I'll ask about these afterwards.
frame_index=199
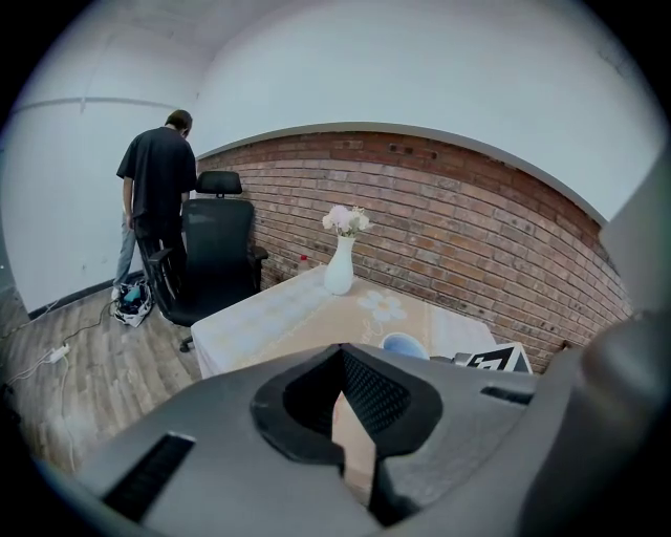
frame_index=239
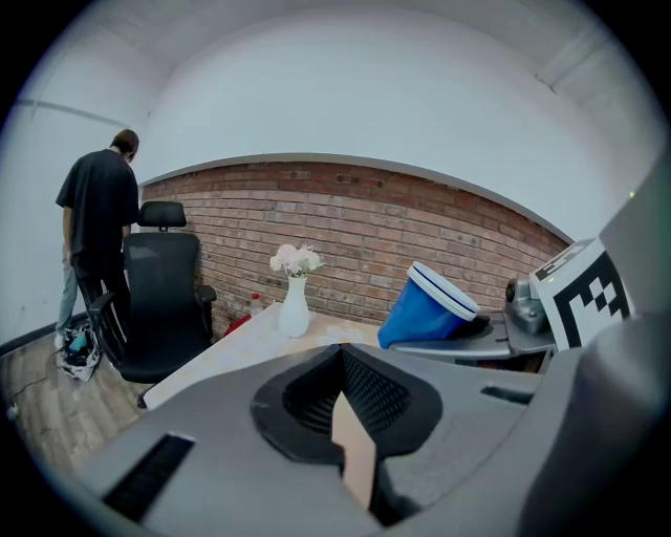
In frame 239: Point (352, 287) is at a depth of 79.1 centimetres.
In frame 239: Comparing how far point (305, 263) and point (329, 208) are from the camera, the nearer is point (305, 263).
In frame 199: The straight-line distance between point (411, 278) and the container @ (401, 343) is 59.9 centimetres.
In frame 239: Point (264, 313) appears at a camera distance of 59.2 centimetres.
